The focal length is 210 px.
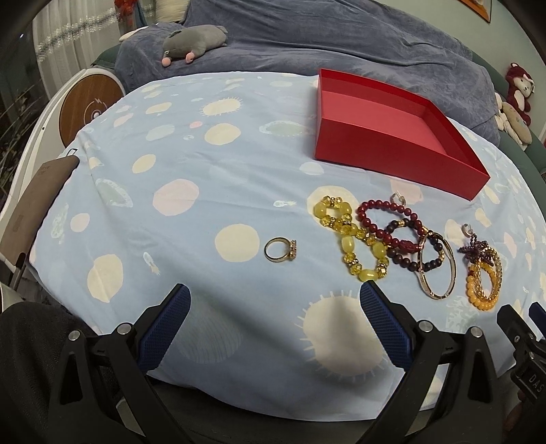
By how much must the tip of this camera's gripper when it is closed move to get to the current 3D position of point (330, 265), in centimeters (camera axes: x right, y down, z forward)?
(4.2, -0.3, 1.8)

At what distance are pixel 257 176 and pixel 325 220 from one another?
0.258ft

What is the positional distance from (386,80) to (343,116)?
73.2 cm

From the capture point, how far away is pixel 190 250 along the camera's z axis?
0.500ft

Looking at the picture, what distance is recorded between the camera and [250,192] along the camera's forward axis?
0.187 meters

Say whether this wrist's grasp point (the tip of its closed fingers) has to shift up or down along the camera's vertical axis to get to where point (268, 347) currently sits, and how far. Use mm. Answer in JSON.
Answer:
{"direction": "down", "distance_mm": 43}

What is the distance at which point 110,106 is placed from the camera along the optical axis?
706 mm

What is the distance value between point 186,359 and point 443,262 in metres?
0.226

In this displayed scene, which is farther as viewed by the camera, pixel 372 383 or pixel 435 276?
pixel 435 276

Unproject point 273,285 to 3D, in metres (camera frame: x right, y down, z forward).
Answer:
(0.000, 0.043, 0.139)

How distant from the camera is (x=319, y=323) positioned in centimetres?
12.4

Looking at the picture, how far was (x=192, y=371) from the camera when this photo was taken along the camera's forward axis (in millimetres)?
102

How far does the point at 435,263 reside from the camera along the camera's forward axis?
0.141m

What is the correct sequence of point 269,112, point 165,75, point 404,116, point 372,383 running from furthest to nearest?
point 165,75 > point 404,116 > point 269,112 > point 372,383

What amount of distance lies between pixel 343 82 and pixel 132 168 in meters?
0.382

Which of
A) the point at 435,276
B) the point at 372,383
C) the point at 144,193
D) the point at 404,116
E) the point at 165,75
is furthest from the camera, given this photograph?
the point at 165,75

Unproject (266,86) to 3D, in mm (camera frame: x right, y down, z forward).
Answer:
(-14, -263, 348)

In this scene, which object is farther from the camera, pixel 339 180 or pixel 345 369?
pixel 339 180

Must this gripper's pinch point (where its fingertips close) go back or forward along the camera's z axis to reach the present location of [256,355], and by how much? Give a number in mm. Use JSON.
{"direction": "back", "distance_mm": 19}

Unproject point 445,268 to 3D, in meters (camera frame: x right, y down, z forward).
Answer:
(0.160, 0.043, 0.144)

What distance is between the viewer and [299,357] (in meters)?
0.111

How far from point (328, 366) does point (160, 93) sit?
1.808 feet

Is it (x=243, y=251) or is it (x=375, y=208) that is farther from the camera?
(x=375, y=208)

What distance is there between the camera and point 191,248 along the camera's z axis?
15.3 cm

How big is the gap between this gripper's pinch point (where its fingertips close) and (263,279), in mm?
14

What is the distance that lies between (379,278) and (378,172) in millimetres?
125

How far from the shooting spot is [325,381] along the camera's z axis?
0.331ft
